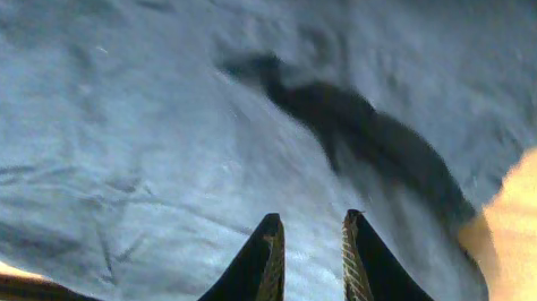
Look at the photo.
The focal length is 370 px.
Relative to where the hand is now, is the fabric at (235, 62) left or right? left
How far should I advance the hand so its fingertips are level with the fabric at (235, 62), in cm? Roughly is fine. 10 cm
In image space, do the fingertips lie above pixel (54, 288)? yes
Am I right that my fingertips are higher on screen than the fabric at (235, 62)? no
